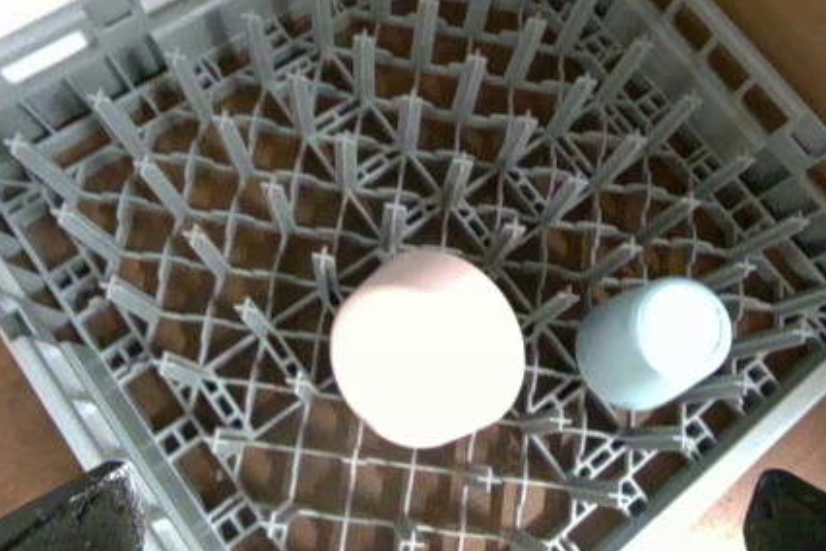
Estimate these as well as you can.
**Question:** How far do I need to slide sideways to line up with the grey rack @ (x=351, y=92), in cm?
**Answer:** left 7 cm

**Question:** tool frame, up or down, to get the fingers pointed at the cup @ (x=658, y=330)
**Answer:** down

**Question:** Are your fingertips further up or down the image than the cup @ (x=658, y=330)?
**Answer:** down

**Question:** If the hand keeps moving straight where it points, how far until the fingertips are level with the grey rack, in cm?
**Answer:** 43 cm

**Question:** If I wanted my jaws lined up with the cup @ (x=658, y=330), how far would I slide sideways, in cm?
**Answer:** right 12 cm

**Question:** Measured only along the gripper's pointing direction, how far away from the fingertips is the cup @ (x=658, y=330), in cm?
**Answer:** 23 cm

